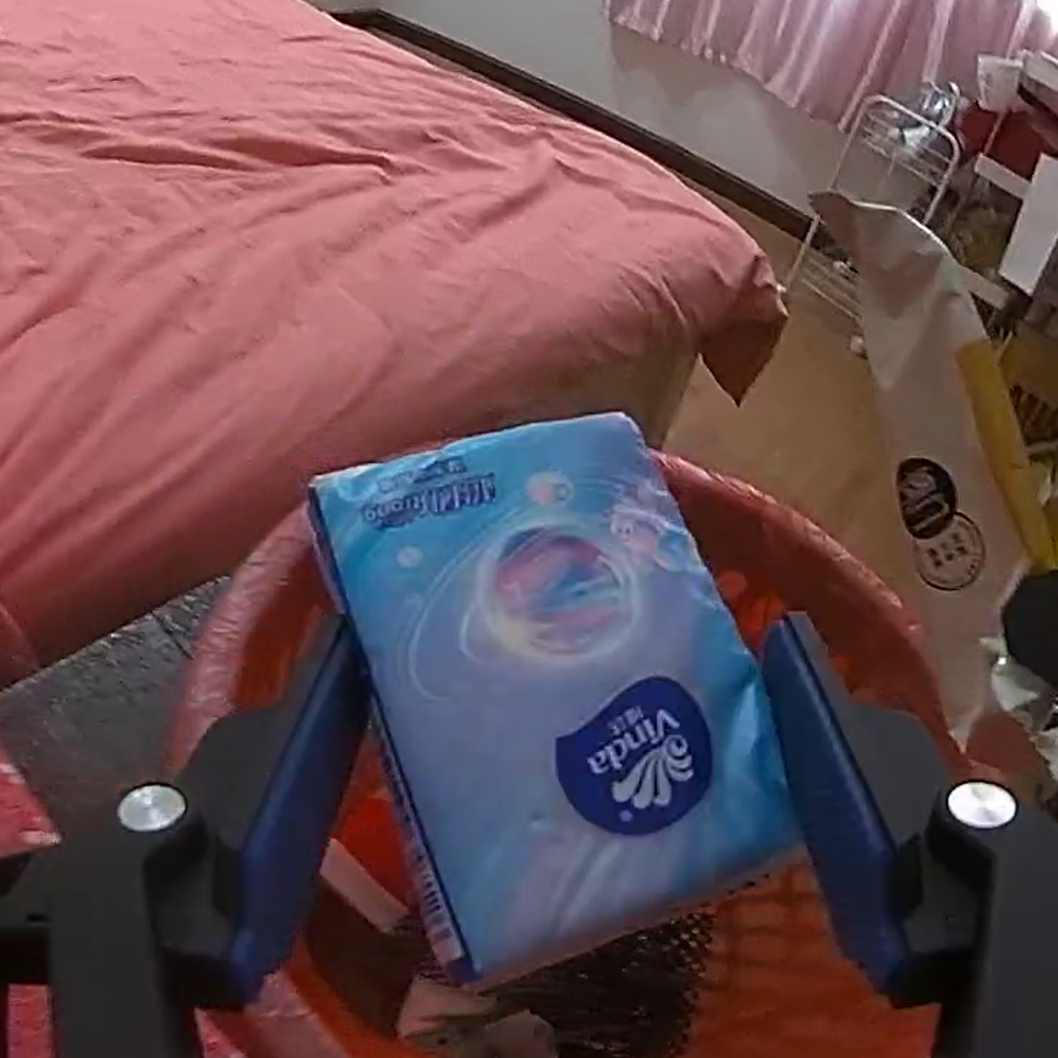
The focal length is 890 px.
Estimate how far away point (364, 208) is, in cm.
92.9
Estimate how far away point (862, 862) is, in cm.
7.5
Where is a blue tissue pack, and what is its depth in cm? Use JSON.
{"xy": [572, 703], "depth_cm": 10.3}
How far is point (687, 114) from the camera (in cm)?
246.5
